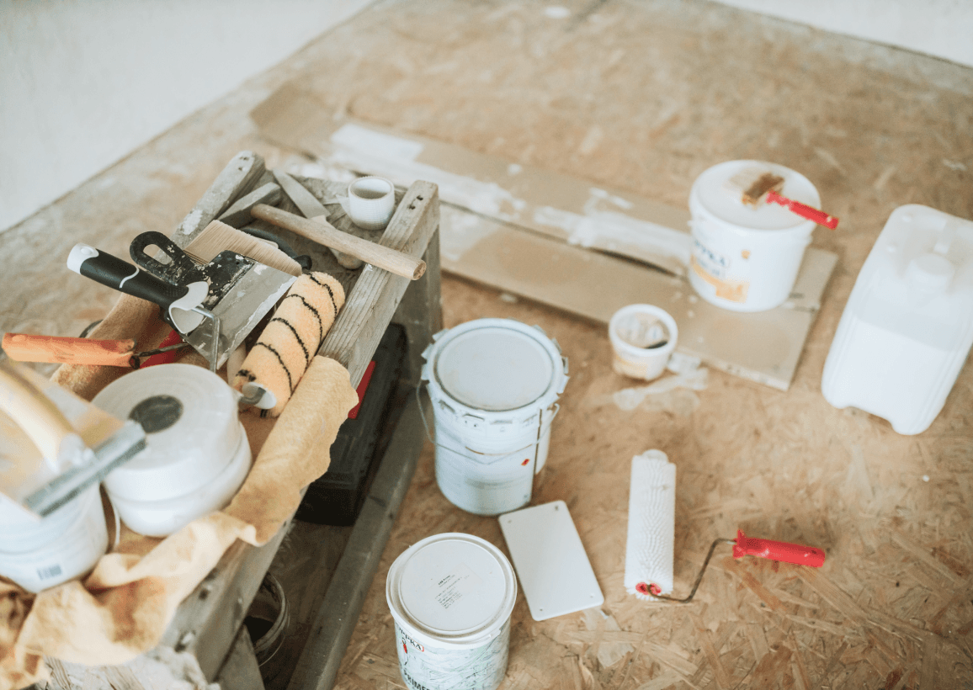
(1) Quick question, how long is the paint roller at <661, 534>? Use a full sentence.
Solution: The real-world length of the paint roller at <661, 534> comes to approximately 27 cm.
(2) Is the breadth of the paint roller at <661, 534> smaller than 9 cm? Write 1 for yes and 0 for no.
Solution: 0
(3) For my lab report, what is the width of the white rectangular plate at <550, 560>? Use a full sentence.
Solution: The white rectangular plate at <550, 560> has a width of 10 cm.
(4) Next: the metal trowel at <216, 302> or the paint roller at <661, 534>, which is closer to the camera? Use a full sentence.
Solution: In this photo, of the metal trowel at <216, 302> and the paint roller at <661, 534>, the one closer to the camera is the metal trowel.
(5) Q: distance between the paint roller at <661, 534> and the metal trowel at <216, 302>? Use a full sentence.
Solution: The distance of the paint roller at <661, 534> from the metal trowel at <216, 302> is about 66 cm.
